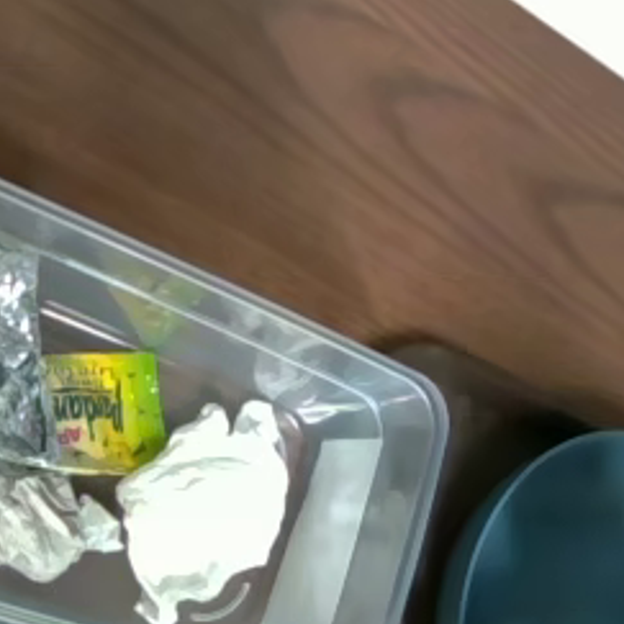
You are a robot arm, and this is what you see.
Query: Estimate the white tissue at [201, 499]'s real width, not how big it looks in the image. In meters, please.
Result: 0.082 meters
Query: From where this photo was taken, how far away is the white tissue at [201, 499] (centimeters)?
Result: 35.2 centimeters
